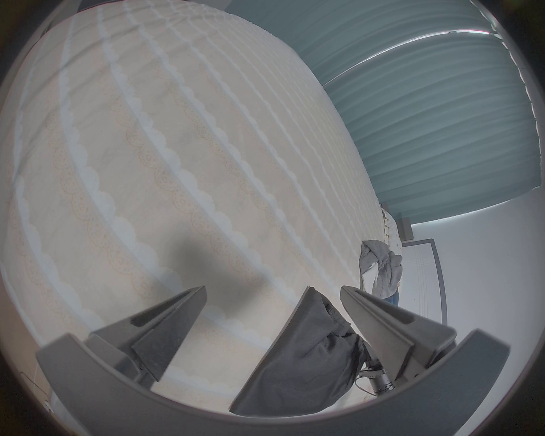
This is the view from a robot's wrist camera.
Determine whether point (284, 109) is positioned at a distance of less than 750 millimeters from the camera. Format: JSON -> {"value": true}
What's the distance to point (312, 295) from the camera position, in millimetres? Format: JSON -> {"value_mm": 216}
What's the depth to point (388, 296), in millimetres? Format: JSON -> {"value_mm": 393}
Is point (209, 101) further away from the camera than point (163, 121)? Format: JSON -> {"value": true}
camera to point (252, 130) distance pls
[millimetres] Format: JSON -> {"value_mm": 215}
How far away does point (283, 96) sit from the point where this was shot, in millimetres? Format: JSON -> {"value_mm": 318}
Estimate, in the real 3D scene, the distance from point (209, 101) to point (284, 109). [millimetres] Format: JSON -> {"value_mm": 203}
